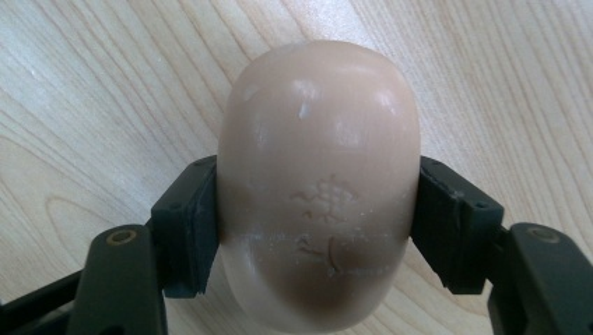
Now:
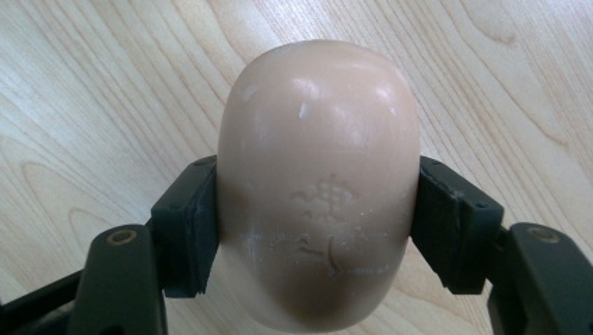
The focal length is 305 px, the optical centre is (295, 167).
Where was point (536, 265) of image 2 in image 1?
on the gripper
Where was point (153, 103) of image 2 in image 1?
[153, 59]
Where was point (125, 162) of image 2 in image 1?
[117, 138]
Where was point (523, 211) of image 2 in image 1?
out of view
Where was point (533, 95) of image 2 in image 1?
out of view
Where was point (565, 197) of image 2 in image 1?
out of view
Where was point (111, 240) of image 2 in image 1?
on the gripper
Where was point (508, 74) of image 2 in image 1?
out of view
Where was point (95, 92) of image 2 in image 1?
[74, 40]
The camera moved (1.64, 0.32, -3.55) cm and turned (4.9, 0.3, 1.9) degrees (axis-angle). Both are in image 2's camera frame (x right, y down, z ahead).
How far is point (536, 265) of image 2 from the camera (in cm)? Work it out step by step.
Match in image 1: it moves with the camera, so can't triangulate
Estimated depth ≈ 5.7 cm
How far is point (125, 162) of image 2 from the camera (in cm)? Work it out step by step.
Match in image 1: (117, 138)
Lens distortion: small
Without the rotation = (117, 138) rotated by (-4.9, -0.3, -1.9) degrees = (115, 170)
Parallax in x = 115 - 125 = -10 px
Pixels from centre = 115 - 295 = -180 px
Depth = (focal length * move right - pixels from centre * move ahead) / parallax = (305 * 1.64 - (-180) * (-3.55)) / (-10) = (500.2 - 639) / (-10) = -138.8 / (-10) = 13.9 cm
